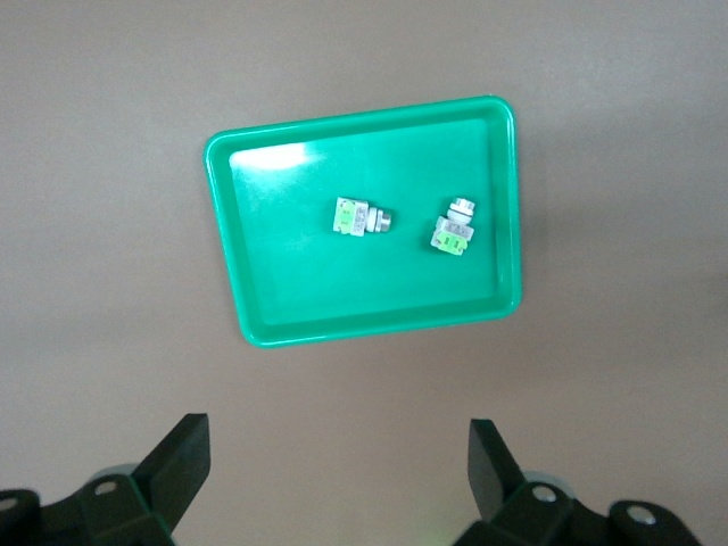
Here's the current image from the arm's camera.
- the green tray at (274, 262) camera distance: 52.9 cm
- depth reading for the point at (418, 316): 53.8 cm
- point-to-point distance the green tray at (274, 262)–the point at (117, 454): 35.0 cm
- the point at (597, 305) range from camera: 55.9 cm
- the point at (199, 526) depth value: 63.0 cm
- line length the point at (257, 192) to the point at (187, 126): 10.3 cm
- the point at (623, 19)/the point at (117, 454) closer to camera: the point at (623, 19)
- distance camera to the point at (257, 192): 50.5 cm
